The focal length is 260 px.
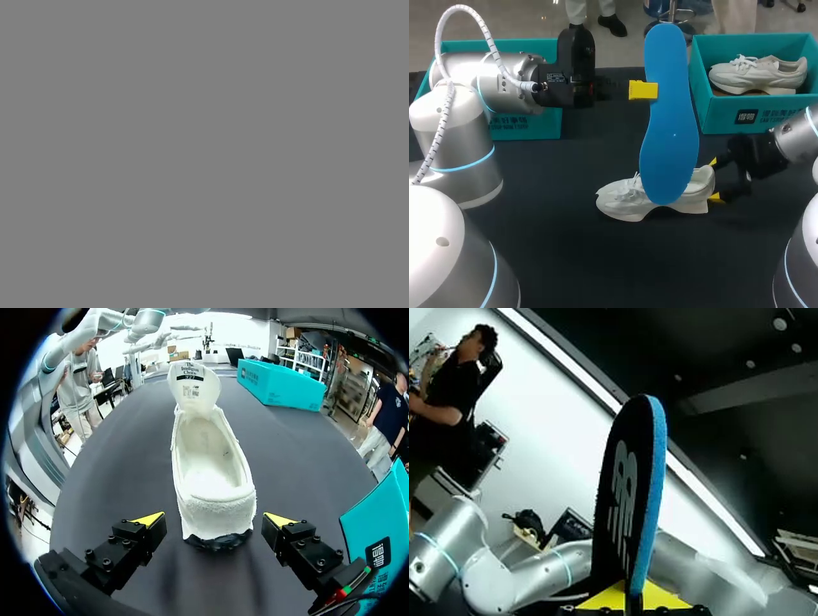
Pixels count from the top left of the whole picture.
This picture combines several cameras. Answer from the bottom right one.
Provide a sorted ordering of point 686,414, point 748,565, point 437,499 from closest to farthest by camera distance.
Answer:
point 437,499 → point 686,414 → point 748,565

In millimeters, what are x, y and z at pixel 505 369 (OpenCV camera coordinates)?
(-1344, -1144, 2899)

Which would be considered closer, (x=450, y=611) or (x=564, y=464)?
(x=450, y=611)

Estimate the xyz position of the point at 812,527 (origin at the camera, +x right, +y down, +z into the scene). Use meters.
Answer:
(2.629, 0.828, 2.668)

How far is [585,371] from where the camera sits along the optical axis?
9.405 feet

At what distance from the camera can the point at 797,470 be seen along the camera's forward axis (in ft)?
8.879

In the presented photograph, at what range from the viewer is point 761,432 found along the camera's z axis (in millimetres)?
2825

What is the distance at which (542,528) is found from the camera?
2872 millimetres

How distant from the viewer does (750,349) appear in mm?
2055

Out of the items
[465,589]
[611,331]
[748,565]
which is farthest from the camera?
[748,565]

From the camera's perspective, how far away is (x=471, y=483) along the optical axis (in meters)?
2.339

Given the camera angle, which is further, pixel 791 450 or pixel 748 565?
pixel 748 565

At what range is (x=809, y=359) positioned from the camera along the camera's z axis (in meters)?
1.370

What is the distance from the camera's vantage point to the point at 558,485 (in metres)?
3.082

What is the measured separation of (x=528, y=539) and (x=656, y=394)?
2262mm

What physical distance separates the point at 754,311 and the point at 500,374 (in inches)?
110.22

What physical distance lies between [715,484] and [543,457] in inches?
93.44

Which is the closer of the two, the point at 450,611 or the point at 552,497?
the point at 450,611

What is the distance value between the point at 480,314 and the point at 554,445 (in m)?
2.102

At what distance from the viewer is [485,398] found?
2.804 m

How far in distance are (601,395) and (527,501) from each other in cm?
152.3

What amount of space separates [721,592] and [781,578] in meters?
4.904

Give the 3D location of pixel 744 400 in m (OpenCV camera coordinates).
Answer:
(1.236, -0.609, 2.244)
